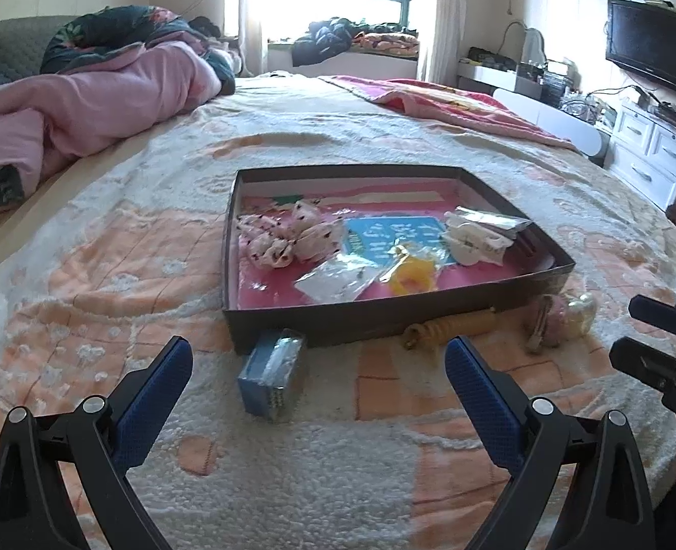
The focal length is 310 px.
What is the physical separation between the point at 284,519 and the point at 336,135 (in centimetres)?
59.8

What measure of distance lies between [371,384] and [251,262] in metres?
0.122

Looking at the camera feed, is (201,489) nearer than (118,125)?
Yes

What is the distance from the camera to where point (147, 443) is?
6.7cm

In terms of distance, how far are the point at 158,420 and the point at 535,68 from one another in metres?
2.903

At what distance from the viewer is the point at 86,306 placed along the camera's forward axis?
18.9 cm

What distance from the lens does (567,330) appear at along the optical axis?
0.649ft

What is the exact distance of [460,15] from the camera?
1.989m

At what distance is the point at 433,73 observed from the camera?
231.5cm

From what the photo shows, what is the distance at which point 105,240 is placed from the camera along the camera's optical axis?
27.2cm

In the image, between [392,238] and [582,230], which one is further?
[582,230]

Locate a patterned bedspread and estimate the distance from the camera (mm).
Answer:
(115, 286), 216 mm

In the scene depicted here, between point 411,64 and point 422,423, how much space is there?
10.056 ft

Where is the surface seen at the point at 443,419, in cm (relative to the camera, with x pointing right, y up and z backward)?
(6.2, -8.4, -16.1)

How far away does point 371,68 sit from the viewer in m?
2.365

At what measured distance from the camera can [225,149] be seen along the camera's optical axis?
488 mm

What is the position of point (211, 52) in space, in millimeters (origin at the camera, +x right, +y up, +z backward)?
(-486, 867, -922)

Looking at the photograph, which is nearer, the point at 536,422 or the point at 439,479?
the point at 536,422
